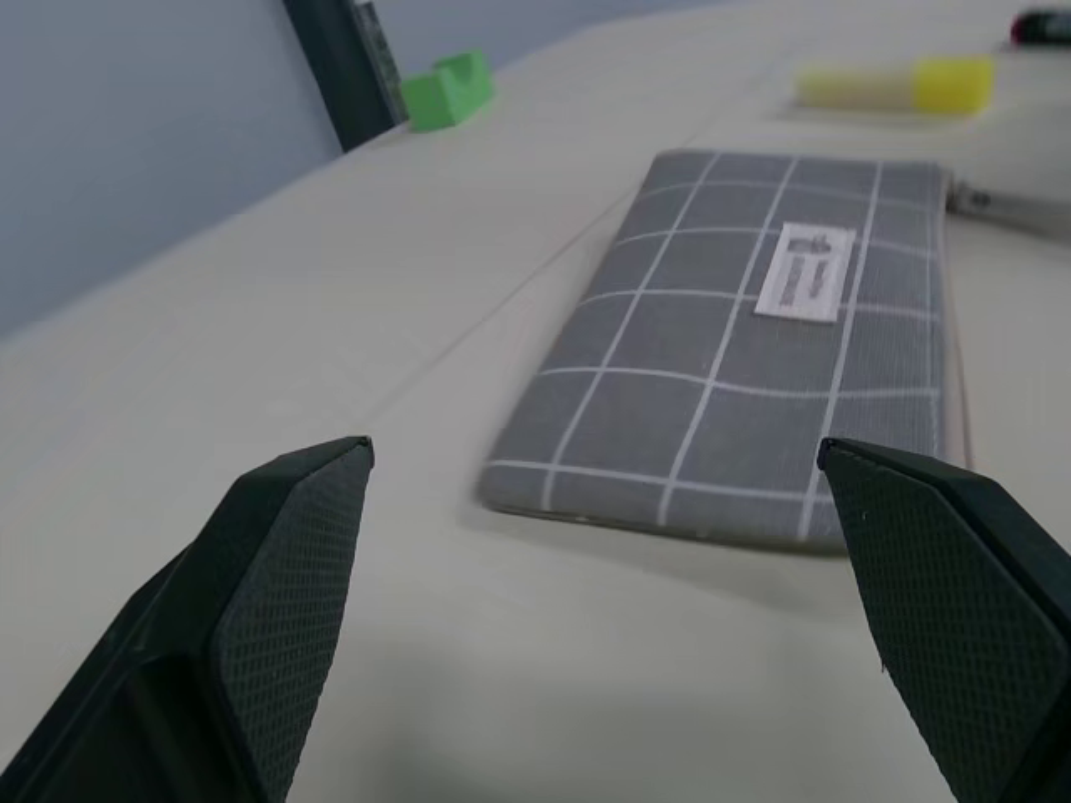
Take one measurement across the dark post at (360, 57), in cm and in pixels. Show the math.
Real size ≈ 10.9 cm
Edge pixels: (314, 76), (387, 47)
Size in pixels = √((387 − 314)² + (76 − 47)²) = 79 px
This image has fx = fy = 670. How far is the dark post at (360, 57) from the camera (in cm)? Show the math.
Distance = focal length × real size / size in pixels = 670 × 10.9 / 79 = 92.4 cm
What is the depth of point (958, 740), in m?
0.07
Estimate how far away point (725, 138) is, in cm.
40.2
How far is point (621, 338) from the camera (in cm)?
21.9
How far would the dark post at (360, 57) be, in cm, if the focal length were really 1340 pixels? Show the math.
Distance = focal length × real size / size in pixels = 1340 × 10.9 / 79 = 184.9 cm
